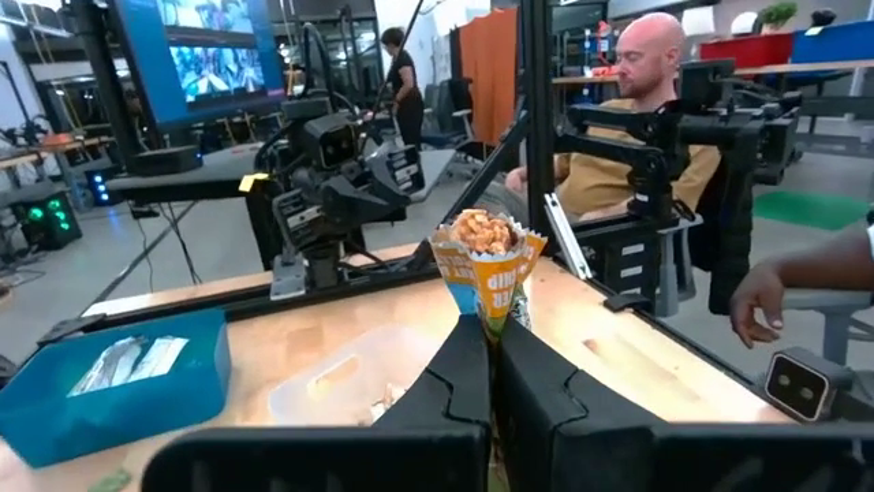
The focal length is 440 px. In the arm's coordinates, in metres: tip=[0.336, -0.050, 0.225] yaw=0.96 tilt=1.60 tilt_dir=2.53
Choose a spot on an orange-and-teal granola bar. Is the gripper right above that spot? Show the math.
Orange-and-teal granola bar: at (488, 268)
Spot straight below the gripper: (481, 327)
Gap right in the picture ~ 0.002 m
Gap up in the picture ~ -0.010 m, ignoring height (the point only appears above the landing spot because of the viewpoint)
Picture right, in the arm's axes = (cos(yaw), sin(yaw)) = (cos(0.96), sin(0.96)) = (0.574, 0.819)
Picture up, in the arm's axes = (-sin(yaw), cos(yaw)) = (-0.819, 0.574)
Move = gap right * picture right + gap up * picture up = 0.002 * (0.574, 0.819) + (-0.010) * (-0.819, 0.574) = (0.009, -0.004) m
Target = tip + move = (0.336, -0.050) + (0.009, -0.004) = (0.345, -0.054) m
Length of the move = sqrt(0.009**2 + (-0.004)**2) = 0.010 m
Lined up (within 0.02 m)? 0.010 < 0.02, so yes
